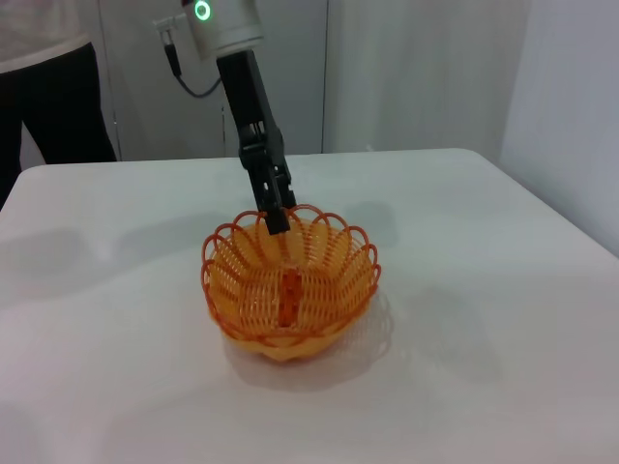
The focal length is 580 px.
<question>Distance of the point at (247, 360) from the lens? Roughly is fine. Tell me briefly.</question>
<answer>Looks like 44cm.</answer>
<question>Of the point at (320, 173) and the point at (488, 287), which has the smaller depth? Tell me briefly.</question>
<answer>That would be the point at (488, 287).</answer>
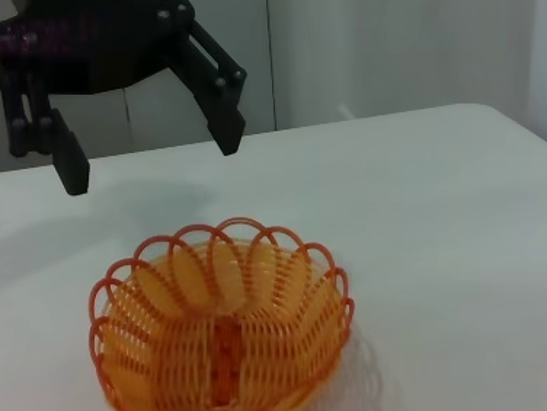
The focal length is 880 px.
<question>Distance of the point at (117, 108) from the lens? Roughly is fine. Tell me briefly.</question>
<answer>Looks like 199cm.</answer>
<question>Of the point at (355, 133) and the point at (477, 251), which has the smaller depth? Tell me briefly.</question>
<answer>That would be the point at (477, 251).</answer>
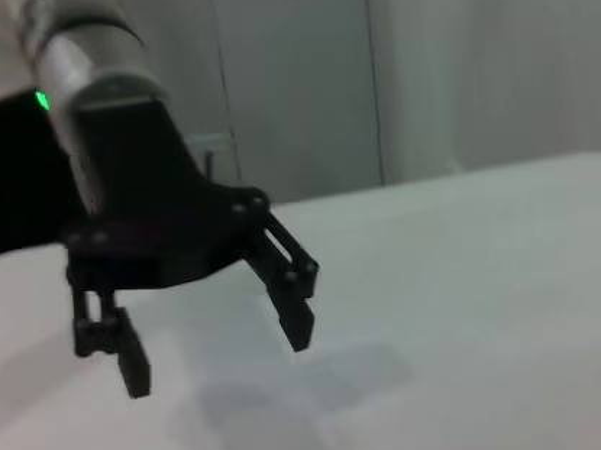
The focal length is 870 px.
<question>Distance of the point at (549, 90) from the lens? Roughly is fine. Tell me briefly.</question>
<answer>Looks like 108cm.</answer>
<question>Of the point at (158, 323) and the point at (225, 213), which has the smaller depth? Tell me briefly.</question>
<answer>That would be the point at (225, 213).</answer>
